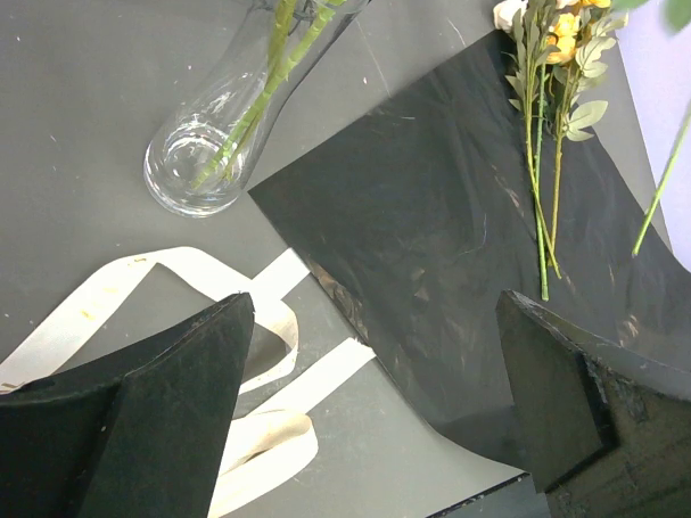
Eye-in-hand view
Is the hand placed to the right of the black paper located at x=408, y=211?
=> no
quick one: does the black paper located at x=408, y=211 move right or left to get to the vase located at x=203, y=130?
=> left
With respect to the vase located at x=203, y=130, does the black paper located at x=408, y=211 appear down or up in the frame?
=> down
